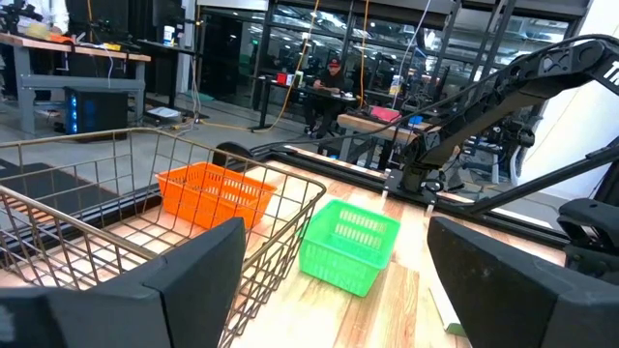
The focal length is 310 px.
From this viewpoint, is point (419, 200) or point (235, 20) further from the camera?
point (235, 20)

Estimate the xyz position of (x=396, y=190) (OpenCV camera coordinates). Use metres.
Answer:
(0.198, 0.032, 0.736)

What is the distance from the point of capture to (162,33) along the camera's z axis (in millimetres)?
3483

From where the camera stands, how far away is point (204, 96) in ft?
14.517

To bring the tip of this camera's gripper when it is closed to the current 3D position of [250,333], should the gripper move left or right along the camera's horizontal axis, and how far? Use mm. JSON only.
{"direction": "left", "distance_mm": 69}

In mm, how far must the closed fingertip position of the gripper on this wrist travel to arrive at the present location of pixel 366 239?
391

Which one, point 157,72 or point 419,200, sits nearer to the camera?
point 419,200

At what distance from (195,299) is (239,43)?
4.487 metres

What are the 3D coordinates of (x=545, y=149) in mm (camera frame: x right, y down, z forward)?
(2115, -252, 2801)

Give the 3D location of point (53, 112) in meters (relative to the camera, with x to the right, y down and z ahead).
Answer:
(-2.359, -0.592, 2.833)

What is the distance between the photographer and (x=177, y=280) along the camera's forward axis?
64 mm

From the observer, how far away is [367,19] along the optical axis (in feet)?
11.487

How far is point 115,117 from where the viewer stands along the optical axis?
9.548ft

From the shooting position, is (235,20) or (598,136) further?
(235,20)

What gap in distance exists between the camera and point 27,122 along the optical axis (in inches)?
99.66

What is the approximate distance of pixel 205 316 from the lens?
7.7cm

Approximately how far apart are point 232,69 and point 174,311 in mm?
4530

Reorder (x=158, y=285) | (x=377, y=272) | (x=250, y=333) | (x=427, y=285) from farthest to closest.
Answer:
(x=427, y=285), (x=377, y=272), (x=250, y=333), (x=158, y=285)

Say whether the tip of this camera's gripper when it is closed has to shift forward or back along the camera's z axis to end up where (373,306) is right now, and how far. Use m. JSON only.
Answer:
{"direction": "forward", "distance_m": 0.260}

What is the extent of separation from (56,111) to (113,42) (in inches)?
32.55

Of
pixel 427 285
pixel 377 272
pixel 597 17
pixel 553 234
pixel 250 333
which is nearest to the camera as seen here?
pixel 250 333

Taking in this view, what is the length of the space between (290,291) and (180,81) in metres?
4.452

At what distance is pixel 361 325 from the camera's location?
336mm

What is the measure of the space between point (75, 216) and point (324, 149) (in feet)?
8.526

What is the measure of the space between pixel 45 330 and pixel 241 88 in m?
4.507

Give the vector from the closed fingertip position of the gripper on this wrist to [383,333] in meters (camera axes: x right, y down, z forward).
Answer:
(0.066, 0.147, 0.221)

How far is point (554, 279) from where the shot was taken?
6.3 cm
